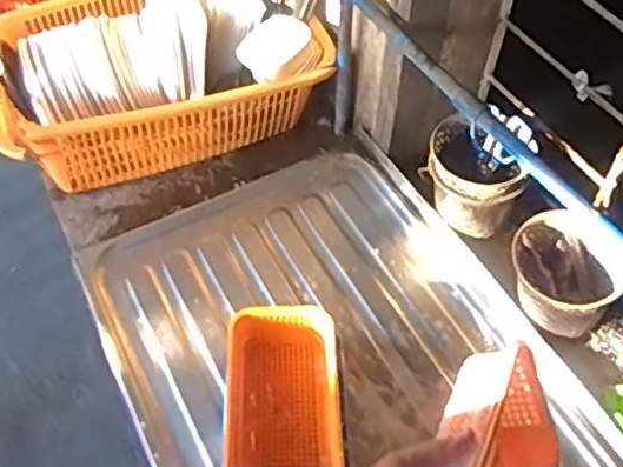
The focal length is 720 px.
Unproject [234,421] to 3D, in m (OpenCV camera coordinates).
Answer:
(-0.091, 0.218, 0.871)

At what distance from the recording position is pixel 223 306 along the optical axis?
102.4cm

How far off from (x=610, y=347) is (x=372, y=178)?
16.25 inches

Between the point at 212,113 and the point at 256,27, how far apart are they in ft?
0.526

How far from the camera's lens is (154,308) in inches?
39.86

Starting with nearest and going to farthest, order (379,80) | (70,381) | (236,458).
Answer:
(236,458) → (379,80) → (70,381)

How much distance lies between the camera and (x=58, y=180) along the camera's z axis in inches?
43.92

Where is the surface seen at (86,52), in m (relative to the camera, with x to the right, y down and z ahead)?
(-0.359, -0.289, 1.105)

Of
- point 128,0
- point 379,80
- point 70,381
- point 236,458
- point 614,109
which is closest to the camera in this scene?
point 236,458

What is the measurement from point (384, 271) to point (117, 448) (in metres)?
0.859

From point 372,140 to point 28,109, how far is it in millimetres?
545

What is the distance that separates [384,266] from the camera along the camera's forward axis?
1.065m

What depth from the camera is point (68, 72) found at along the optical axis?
1075 millimetres

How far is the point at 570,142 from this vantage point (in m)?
1.010

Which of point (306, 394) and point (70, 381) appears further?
point (70, 381)

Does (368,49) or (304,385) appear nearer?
(304,385)

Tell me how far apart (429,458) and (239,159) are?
2.429 ft

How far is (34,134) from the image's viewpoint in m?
0.971

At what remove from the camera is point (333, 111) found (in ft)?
3.929

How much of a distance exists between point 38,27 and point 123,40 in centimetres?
14.3

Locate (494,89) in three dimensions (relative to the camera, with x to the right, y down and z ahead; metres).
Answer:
(0.282, -0.224, 1.106)

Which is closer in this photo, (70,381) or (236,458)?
(236,458)

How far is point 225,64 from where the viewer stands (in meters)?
1.134
